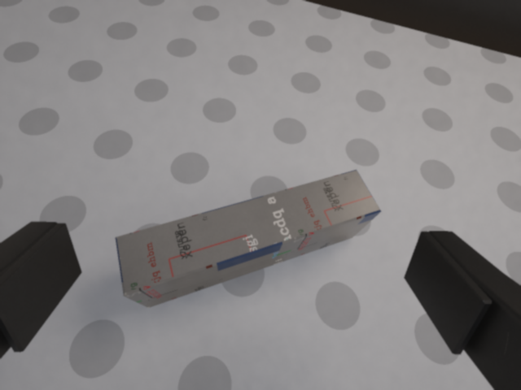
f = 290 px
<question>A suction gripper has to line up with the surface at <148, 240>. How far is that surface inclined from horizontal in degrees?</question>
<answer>Around 0 degrees</answer>
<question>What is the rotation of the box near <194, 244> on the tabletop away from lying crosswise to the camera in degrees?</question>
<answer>Around 20 degrees</answer>
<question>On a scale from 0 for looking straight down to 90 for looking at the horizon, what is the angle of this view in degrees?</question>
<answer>Around 28 degrees</answer>
